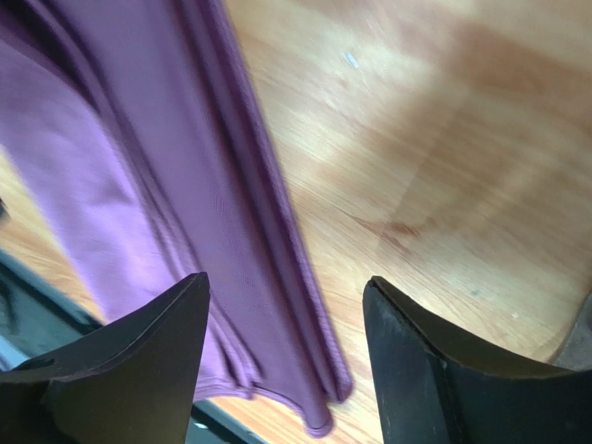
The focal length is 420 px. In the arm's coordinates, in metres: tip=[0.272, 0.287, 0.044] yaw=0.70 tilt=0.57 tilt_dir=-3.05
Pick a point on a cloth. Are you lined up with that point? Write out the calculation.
Cloth: pixel (105, 87)
Where the gripper would land: (318, 241)
Offset right in the picture ≈ -0.102 m
Offset up in the picture ≈ 0.051 m
Picture right, in the arm's axes = (cos(yaw), sin(yaw)) = (cos(0.70), sin(0.70)) = (0.765, 0.644)
Picture up, in the arm's axes = (-sin(yaw), cos(yaw)) = (-0.644, 0.765)
Move = offset right × picture right + offset up × picture up = -0.102 × (0.765, 0.644) + 0.051 × (-0.644, 0.765) = (-0.111, -0.027) m
Goal = tip + move = (0.272, 0.287) + (-0.111, -0.027) = (0.161, 0.260) m
Distance to move = √((-0.111)² + (-0.027)²) = 0.114 m
Lined up (within 0.02 m)? 0.114 ≥ 0.02, so no
